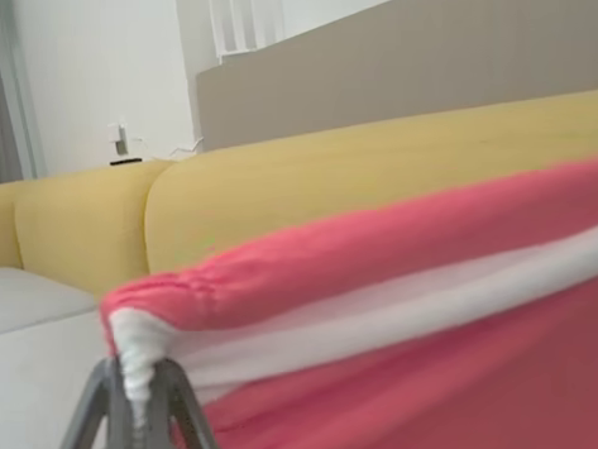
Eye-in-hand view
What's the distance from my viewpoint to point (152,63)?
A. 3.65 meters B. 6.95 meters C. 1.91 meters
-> C
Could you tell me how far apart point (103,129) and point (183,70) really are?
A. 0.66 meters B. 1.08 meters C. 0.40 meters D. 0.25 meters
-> A
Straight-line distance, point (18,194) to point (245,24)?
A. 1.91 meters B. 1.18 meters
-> B
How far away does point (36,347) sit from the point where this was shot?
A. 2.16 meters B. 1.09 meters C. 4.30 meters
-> B
